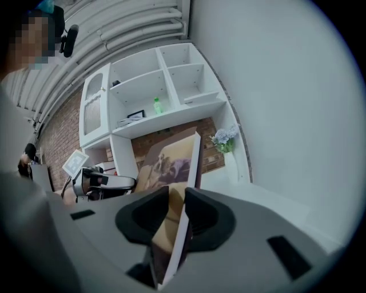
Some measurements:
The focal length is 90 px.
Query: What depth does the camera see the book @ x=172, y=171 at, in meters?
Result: approx. 0.130m
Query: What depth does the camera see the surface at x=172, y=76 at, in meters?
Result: approx. 0.516m
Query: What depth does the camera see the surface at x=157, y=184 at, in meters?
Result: approx. 0.132m
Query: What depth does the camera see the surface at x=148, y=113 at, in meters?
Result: approx. 0.657m
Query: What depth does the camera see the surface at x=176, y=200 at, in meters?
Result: approx. 0.105m
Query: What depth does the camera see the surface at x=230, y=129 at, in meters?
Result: approx. 0.423m
